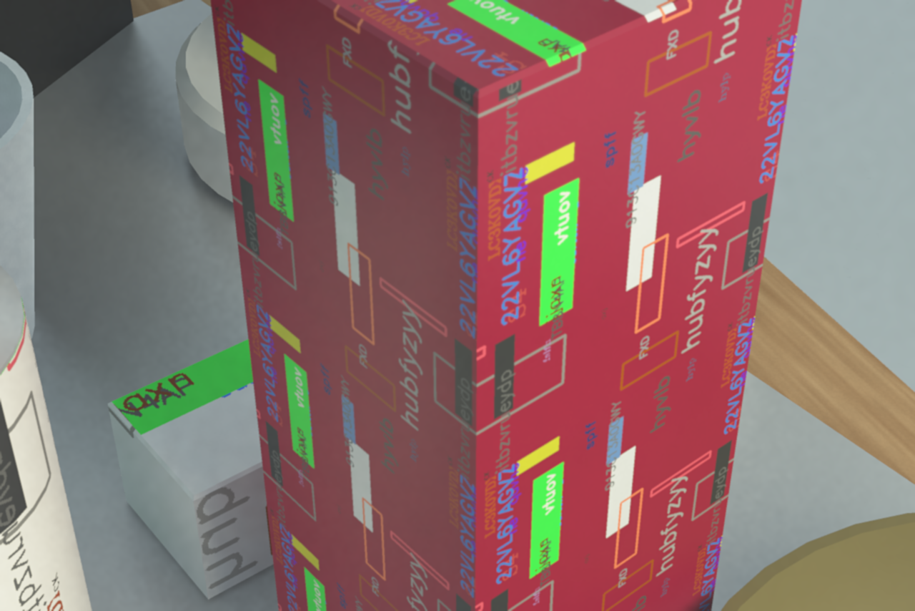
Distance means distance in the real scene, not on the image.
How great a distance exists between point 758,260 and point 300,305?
86mm

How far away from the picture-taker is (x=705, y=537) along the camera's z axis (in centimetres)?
33.7

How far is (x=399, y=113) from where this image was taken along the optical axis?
9.36 inches

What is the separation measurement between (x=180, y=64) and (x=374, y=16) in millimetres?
323

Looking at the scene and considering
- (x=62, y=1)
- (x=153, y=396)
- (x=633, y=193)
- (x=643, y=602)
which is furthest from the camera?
(x=62, y=1)

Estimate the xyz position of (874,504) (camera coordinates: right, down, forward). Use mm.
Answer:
(113, 54, 427)

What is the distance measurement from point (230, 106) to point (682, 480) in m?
0.12

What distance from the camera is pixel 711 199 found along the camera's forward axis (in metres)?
0.27

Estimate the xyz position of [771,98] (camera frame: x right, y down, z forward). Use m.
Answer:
(0.054, -0.035, 0.270)

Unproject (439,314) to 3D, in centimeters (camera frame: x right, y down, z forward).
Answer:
(-0.3, 0.1, 25.3)

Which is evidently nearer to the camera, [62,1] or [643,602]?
[643,602]

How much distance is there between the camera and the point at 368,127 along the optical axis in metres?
0.25

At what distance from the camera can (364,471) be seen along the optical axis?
0.985 ft

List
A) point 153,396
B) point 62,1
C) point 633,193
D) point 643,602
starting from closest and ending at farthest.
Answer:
point 633,193 → point 643,602 → point 153,396 → point 62,1

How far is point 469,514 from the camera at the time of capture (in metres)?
0.27

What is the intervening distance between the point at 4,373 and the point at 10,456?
0.02m

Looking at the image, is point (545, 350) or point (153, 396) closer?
point (545, 350)

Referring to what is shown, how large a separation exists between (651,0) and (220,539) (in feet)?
0.67

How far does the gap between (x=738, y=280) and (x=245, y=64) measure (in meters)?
0.10

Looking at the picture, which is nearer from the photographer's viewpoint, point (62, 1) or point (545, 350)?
point (545, 350)

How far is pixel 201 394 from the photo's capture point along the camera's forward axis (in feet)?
1.33

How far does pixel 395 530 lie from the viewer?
300 mm

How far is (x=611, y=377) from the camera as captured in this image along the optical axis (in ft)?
0.92
